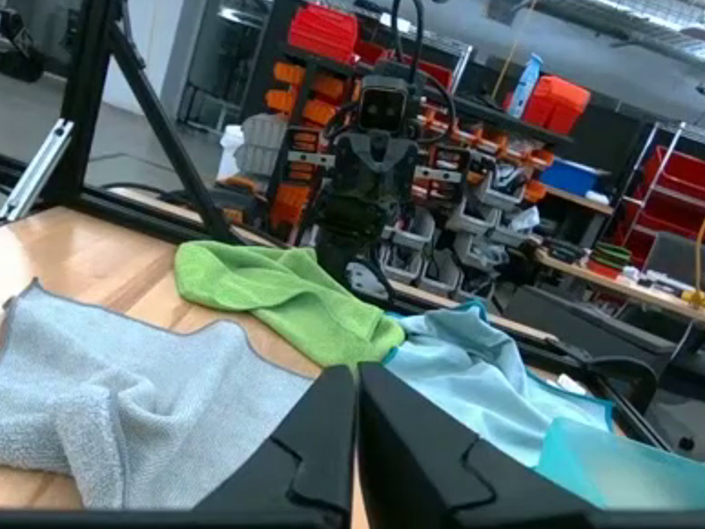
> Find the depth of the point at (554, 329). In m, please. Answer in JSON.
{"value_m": 2.14}
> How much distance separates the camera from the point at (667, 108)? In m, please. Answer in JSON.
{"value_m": 4.85}
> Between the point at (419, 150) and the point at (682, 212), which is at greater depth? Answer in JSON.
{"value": "point at (682, 212)"}
